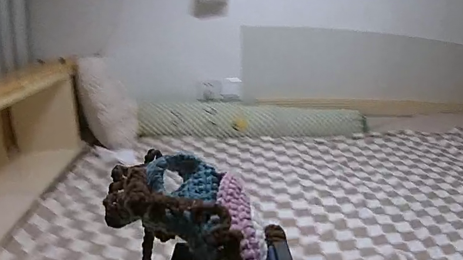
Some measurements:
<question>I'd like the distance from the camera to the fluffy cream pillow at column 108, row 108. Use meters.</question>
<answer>1.116 m.</answer>
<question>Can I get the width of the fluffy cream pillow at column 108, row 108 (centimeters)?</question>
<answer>15.8 cm.</answer>
